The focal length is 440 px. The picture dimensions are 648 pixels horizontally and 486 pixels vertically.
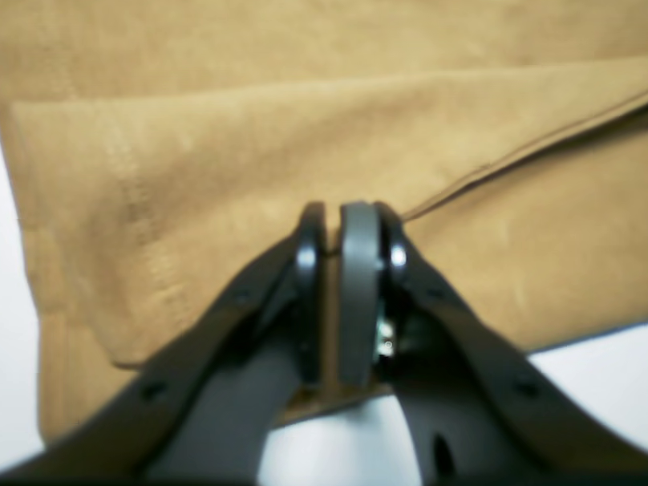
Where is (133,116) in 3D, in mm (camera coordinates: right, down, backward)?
(-55, -37, -130)

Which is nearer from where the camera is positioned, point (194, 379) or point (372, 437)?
point (194, 379)

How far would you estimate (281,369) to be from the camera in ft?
0.317

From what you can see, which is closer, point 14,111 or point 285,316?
point 285,316

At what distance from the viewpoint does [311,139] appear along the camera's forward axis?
13.9 cm

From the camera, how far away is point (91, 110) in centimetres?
12.9

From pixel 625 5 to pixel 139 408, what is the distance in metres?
0.220

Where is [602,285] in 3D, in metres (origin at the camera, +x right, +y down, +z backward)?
(0.105, 0.016, -0.158)

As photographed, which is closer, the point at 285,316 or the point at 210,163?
the point at 285,316

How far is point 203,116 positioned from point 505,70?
10.7 cm

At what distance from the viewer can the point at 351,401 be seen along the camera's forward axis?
0.135 meters

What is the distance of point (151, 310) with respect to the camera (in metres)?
0.128

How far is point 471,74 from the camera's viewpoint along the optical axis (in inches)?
6.01

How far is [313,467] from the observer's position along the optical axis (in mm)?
133

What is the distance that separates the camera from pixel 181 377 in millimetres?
67

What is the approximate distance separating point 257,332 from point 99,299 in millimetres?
66

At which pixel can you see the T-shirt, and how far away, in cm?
(305,122), 13.8 cm
